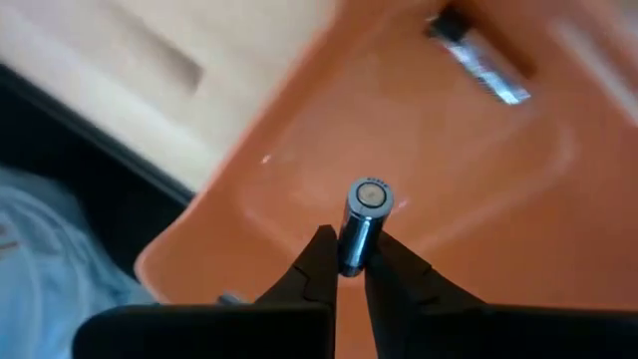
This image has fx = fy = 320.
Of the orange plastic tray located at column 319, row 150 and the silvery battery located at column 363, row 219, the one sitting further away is the orange plastic tray.
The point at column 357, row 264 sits 9 centimeters from the camera.
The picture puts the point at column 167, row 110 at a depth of 19 centimeters.
